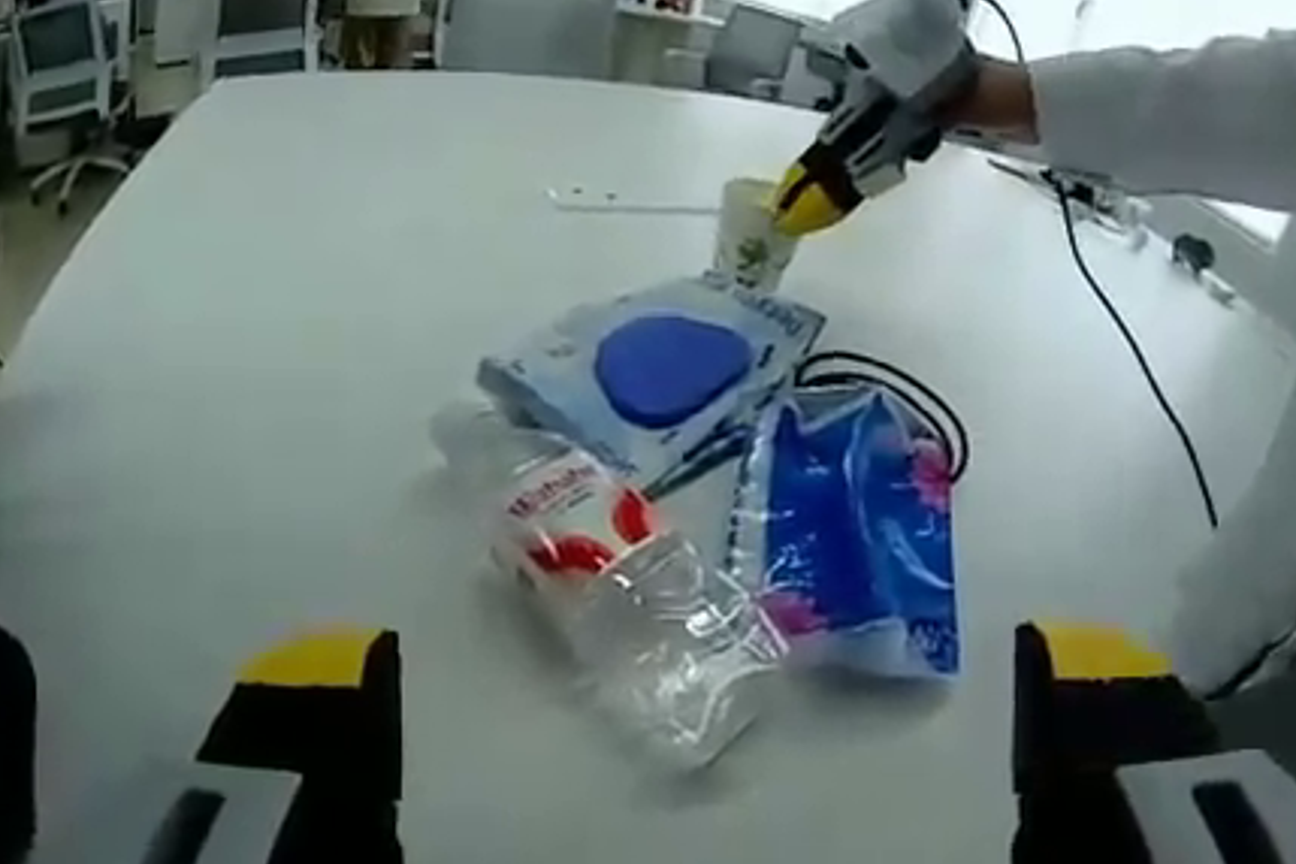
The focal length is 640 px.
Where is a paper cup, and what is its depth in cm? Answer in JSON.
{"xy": [753, 255], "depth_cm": 46.2}
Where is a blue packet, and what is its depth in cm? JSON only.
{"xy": [841, 527], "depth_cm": 25.7}
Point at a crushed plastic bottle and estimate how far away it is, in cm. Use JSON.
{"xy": [678, 657], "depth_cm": 19.4}
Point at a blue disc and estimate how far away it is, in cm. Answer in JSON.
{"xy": [666, 364], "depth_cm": 36.5}
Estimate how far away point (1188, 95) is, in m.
0.272
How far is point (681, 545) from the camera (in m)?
0.215
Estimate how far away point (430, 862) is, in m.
0.136
